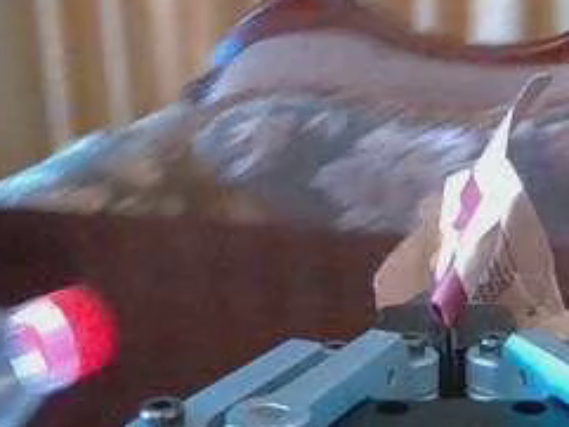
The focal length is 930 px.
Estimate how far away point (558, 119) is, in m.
1.439
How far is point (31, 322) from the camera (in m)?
0.319
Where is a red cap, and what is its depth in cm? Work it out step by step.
Location: (64, 326)
Edge pixels: (18, 353), (111, 319)
Apparent size = √((111 - 18)² + (353 - 319)²) = 99 px
Physical size ≈ 3.3 cm
Depth = focal length × physical size / apparent size = 930 × 3.3 / 99 = 31.0 cm
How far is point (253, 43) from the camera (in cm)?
175.5
